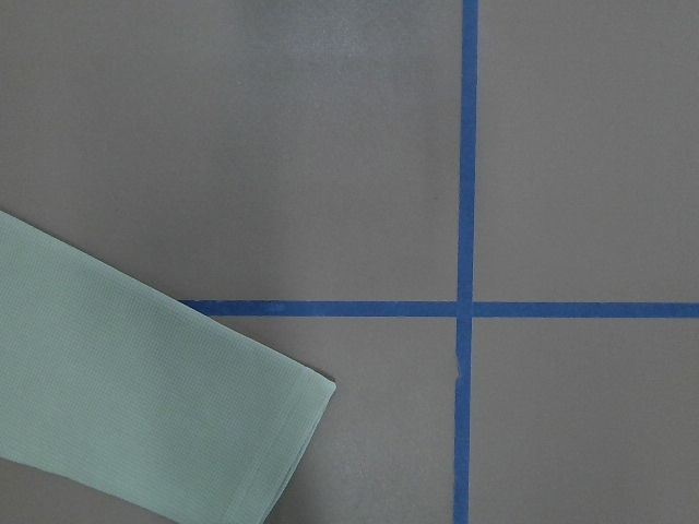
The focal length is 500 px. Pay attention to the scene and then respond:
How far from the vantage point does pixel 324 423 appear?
0.325 metres

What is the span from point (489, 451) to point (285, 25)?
30.2 centimetres

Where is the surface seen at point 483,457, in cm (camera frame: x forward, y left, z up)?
(32.8, -8.6, -12.8)

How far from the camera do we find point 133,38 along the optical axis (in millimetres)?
316

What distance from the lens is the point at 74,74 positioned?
31.6 centimetres

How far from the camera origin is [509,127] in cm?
32.3

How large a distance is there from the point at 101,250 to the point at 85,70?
113mm

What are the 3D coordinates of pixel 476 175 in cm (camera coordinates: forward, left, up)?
(32.3, -8.0, 5.5)

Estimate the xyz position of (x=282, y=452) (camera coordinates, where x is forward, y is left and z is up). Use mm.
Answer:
(325, 44, -124)

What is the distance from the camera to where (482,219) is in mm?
324

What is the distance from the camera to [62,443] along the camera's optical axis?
1.051 feet

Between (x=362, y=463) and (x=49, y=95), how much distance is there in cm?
30.6

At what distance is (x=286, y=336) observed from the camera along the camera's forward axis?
0.323m

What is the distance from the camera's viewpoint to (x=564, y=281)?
326 mm

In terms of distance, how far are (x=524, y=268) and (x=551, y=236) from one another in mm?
26

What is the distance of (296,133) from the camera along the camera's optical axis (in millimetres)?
320

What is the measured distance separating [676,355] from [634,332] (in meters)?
0.033

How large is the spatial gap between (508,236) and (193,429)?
0.236 meters
